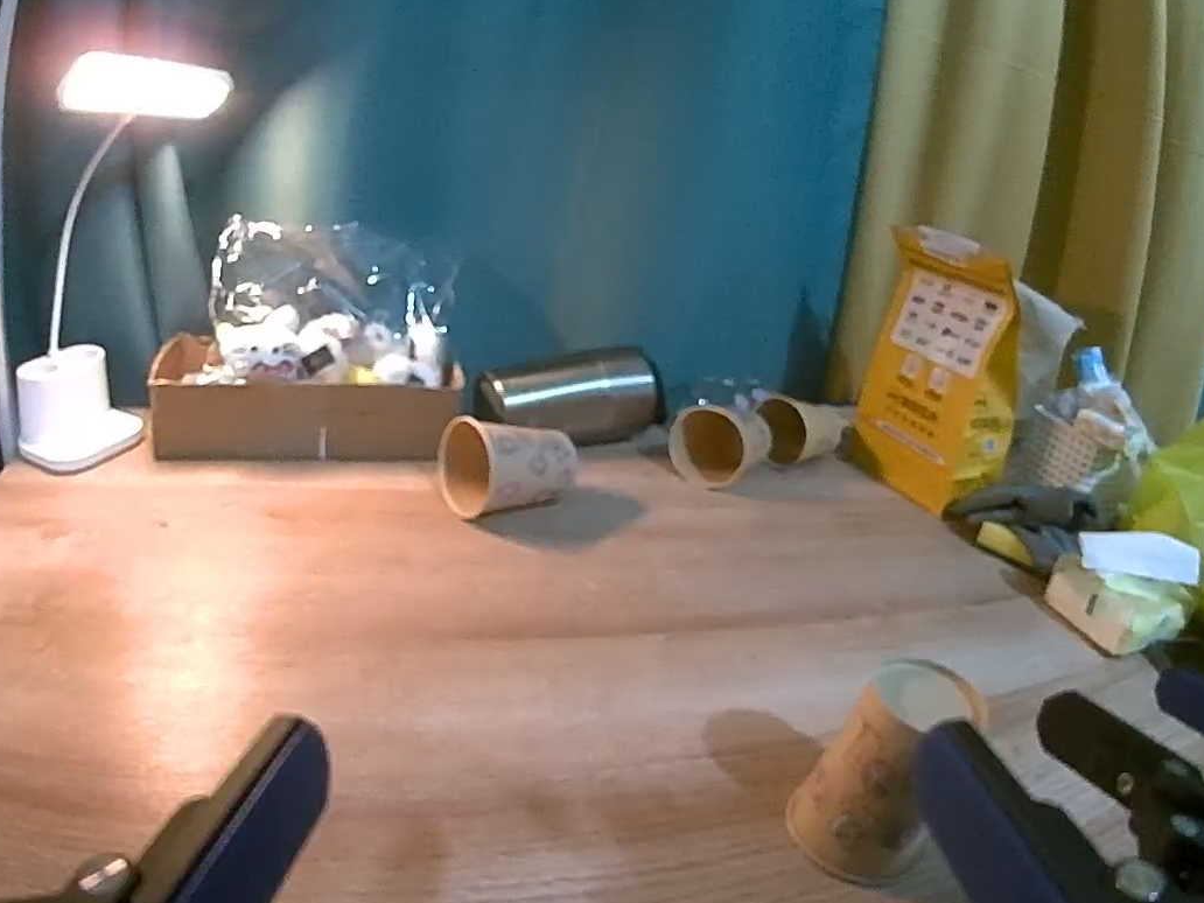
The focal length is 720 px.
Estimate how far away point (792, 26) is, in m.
0.565
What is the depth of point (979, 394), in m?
0.589
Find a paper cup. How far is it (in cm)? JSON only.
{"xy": [492, 470], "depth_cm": 46.4}
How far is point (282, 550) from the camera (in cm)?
41.5
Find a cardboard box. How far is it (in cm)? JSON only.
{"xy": [246, 422], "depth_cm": 49.1}
